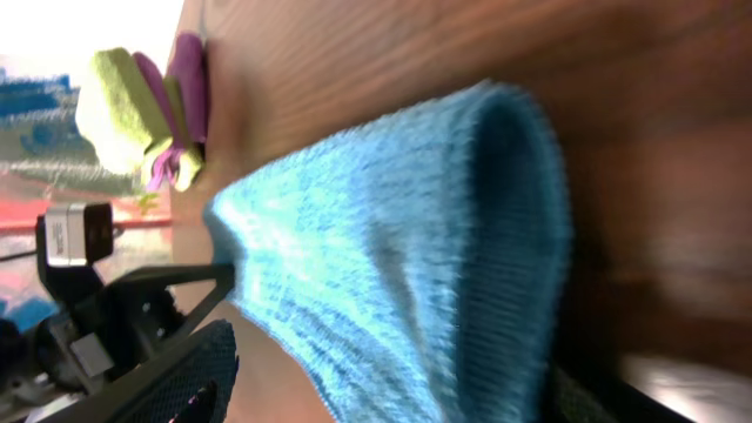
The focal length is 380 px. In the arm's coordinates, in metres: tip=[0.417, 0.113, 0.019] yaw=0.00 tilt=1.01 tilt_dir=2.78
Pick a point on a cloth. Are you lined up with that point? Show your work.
Cloth: pixel (393, 235)
Where the gripper would land, going straight down: (396, 342)
Offset right in the image ≈ 0.001 m
Offset up in the image ≈ 0.029 m
Image right, in the arm's axes = (cos(yaw), sin(yaw)) = (cos(0.00), sin(0.00)) = (1.000, 0.000)
Image up, in the arm's axes = (-sin(yaw), cos(yaw)) = (0.000, 1.000)
Move = offset right · image right + offset up · image up = 0.001 · (1.000, 0.000) + 0.029 · (0.000, 1.000) = (0.001, 0.029) m
Target = tip + move = (0.417, 0.113) + (0.001, 0.029) = (0.418, 0.142) m
Length of the move = √(0.001² + 0.029²) = 0.029 m
Lined up (within 0.02 m)? 0.029 ≥ 0.02, so no
